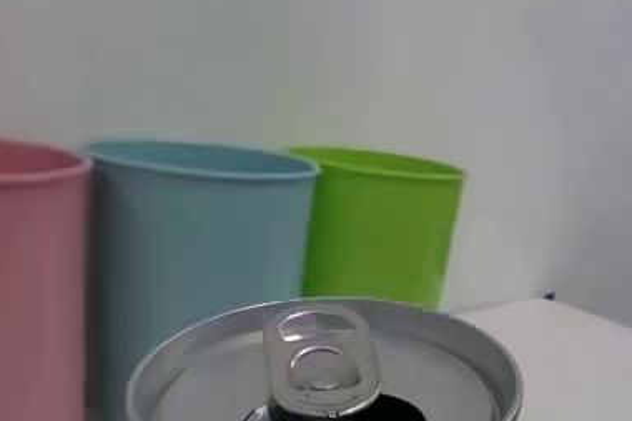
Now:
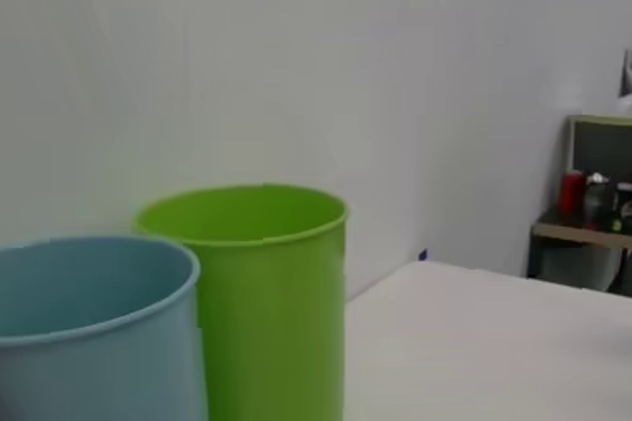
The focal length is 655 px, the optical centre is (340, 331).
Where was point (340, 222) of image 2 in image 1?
[454, 178]
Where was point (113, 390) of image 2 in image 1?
[217, 234]
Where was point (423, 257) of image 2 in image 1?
[550, 297]
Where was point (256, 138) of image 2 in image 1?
[405, 124]
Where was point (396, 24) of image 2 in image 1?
[565, 61]
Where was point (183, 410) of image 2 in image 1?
[271, 283]
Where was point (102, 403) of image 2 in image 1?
[205, 243]
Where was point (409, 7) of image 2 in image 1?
[582, 50]
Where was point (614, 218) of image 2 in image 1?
out of view
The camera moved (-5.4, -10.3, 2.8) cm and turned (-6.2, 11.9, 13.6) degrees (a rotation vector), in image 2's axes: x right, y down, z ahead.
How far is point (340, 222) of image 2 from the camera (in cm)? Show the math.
Same point in image 1: (454, 178)
Lens distortion: small
With the camera's turn undone = (454, 178) rotated by (6.2, -11.9, -13.6) degrees = (271, 96)
Shift in y = 96 - 222 = -126 px
Pixels from centre = 96 - 331 = -235 px
Depth = (focal length * move down - pixels from centre * move ahead) / shift = (655 * (-10.3) - (-235) * 2.8) / (-126) = (-6746.5 - (-658)) / (-126) = -6088.5 / (-126) = 48.3 cm
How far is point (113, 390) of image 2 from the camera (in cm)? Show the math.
Same point in image 1: (217, 234)
Lens distortion: small
With the camera's turn undone = (217, 234) rotated by (6.2, -11.9, -13.6) degrees = (34, 203)
Shift in y = 203 - 390 = -187 px
Pixels from centre = 203 - 331 = -128 px
Depth = (focal length * move down - pixels from centre * move ahead) / shift = (655 * (-10.3) - (-128) * 2.8) / (-187) = (-6746.5 - (-358.4)) / (-187) = -6388.1 / (-187) = 34.2 cm
